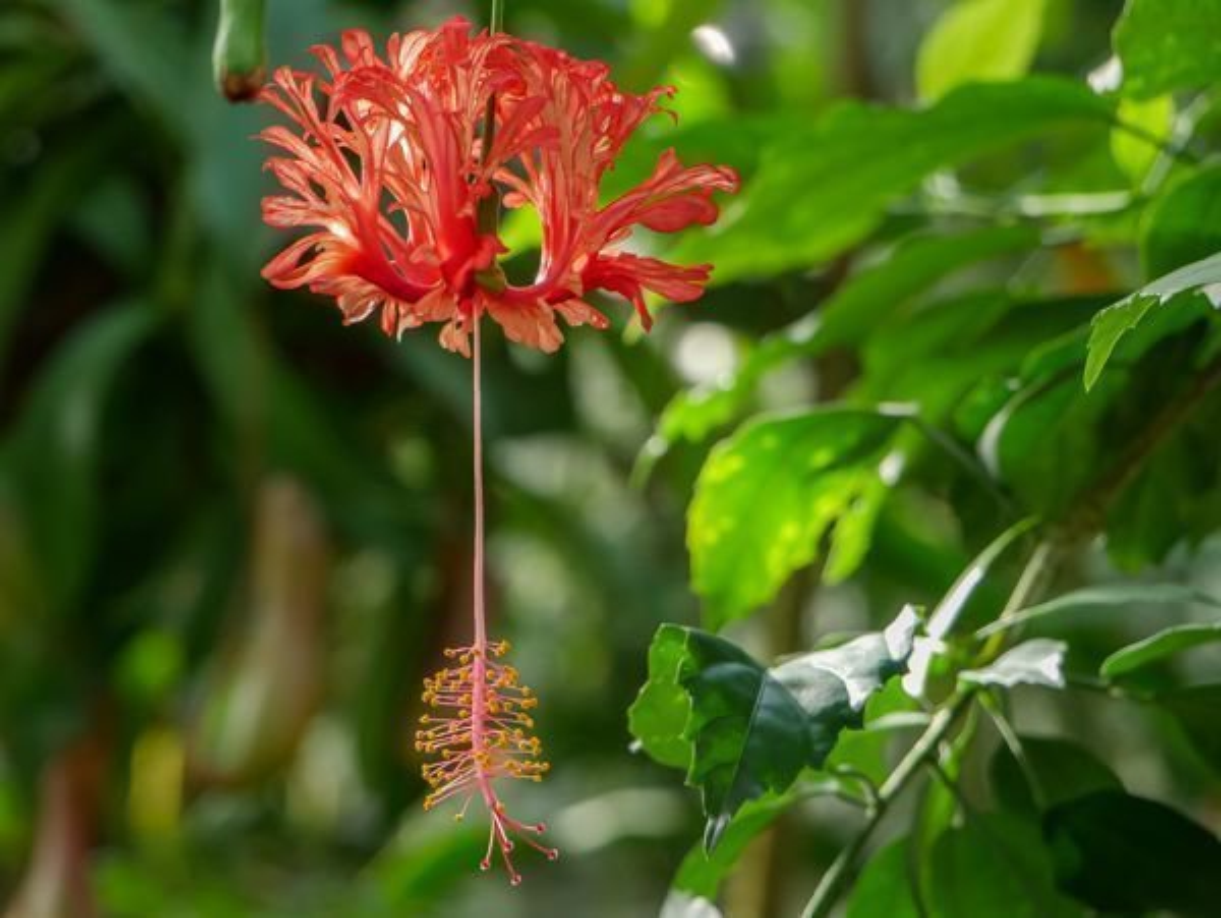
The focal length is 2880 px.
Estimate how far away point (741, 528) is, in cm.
50.1
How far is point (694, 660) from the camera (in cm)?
38.5
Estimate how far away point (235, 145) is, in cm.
66.7
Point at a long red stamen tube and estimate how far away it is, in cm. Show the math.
Position in the image: (481, 703)
Edge pixels: (473, 312), (485, 870)
Size in pixels = √((485 − 473)² + (870 − 312)²) = 558 px
Physical size ≈ 8.0 cm
Depth = focal length × physical size / size in pixels = 2880 × 8.0 / 558 = 41.3 cm
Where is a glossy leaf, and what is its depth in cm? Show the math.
Position in the image: (764, 711)
Edge pixels: (646, 748), (910, 650)
Size in pixels = √((910 − 646)² + (748 − 650)²) = 282 px
Physical size ≈ 3.7 cm
Depth = focal length × physical size / size in pixels = 2880 × 3.7 / 282 = 37.8 cm
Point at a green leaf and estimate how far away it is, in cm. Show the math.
Position in the image: (871, 167)
Edge pixels: (676, 253), (1083, 86)
Size in pixels = √((1083 − 676)² + (253 − 86)²) = 440 px
Physical size ≈ 7.7 cm
Depth = focal length × physical size / size in pixels = 2880 × 7.7 / 440 = 50.4 cm
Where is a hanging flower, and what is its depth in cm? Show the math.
Position in the image: (438, 263)
Edge pixels: (456, 19), (511, 880)
Size in pixels = √((511 − 456)² + (880 − 19)²) = 863 px
Physical size ≈ 12.0 cm
Depth = focal length × physical size / size in pixels = 2880 × 12.0 / 863 = 40.0 cm
